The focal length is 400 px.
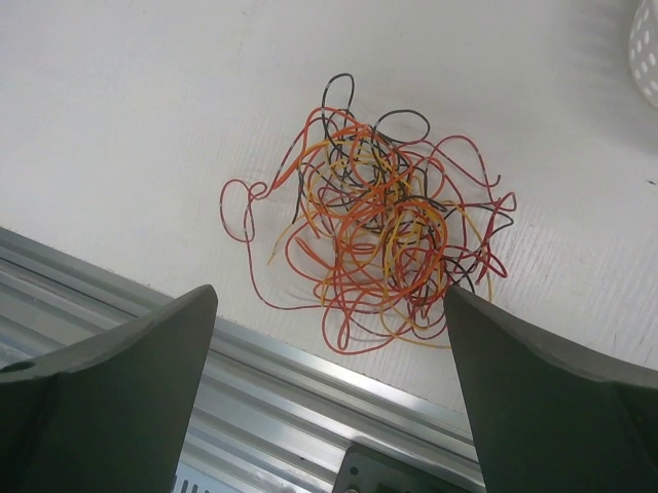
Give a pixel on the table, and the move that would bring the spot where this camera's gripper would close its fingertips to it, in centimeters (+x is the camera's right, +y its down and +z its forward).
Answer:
(124,103), offset (-17.0, -13.7, 17.7)

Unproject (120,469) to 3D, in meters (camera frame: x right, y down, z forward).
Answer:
(-0.045, 0.048, 0.083)

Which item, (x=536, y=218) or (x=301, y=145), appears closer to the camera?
(x=536, y=218)

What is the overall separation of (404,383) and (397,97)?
20.3 centimetres

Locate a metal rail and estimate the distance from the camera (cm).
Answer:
[268, 375], 31.0 cm

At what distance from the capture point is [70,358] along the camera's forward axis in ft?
0.26

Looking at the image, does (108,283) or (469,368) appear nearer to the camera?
(469,368)

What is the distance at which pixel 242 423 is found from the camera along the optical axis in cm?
31.1

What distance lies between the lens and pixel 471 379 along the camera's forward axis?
0.12 metres

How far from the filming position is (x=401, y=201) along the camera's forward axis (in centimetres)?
24.8

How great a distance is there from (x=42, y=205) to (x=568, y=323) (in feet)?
1.41

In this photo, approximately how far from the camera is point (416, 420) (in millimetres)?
287

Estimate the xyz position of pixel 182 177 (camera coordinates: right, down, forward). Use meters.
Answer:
(-0.119, -0.056, 0.316)

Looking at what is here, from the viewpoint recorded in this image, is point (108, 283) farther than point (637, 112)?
Yes

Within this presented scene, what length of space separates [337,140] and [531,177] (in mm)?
126

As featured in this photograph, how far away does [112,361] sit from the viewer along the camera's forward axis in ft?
0.26

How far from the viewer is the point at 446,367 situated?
0.28 m

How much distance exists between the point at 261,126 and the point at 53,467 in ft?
0.87

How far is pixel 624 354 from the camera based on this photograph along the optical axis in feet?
0.81
